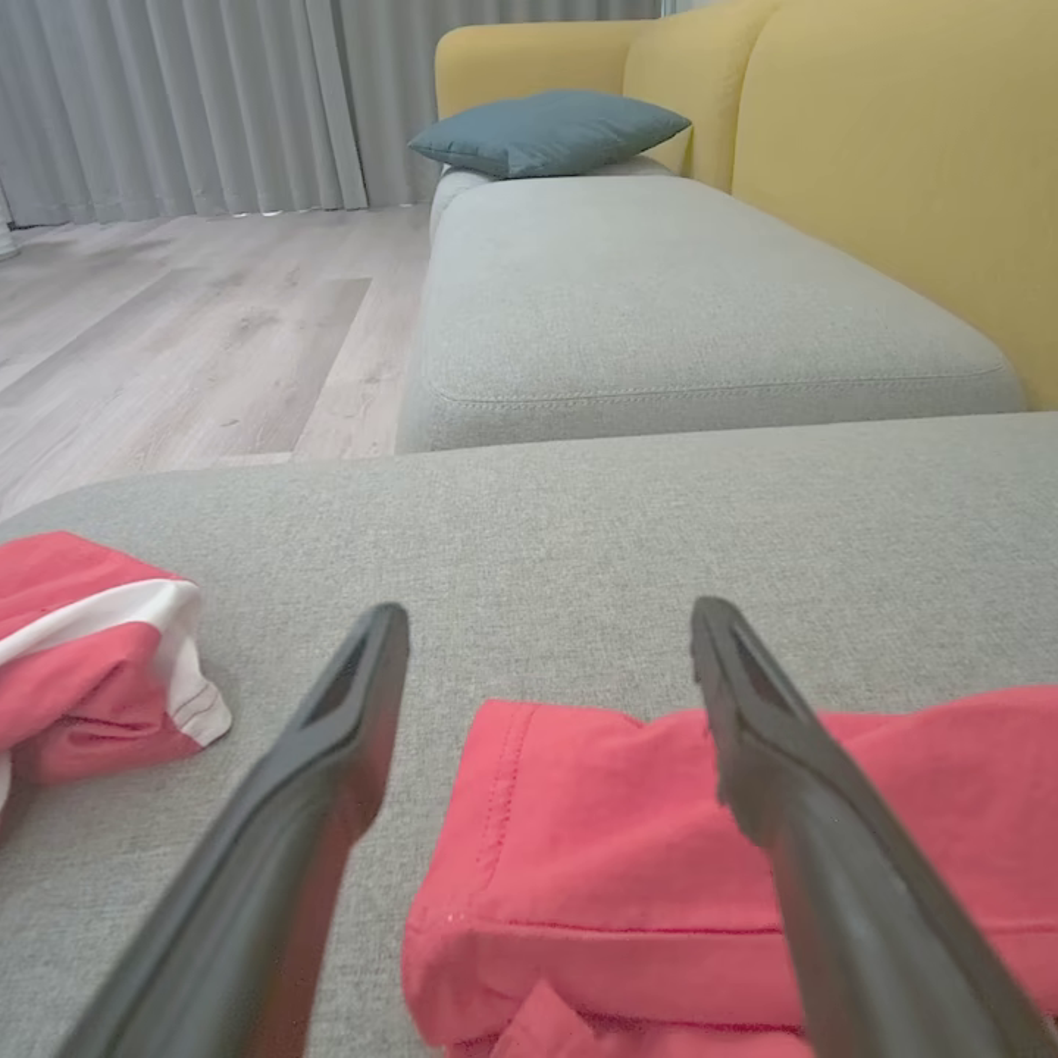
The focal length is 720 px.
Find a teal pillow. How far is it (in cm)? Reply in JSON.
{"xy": [556, 134], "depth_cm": 150.8}
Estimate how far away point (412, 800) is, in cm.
21.6
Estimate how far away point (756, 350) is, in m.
0.619
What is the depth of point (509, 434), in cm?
59.0
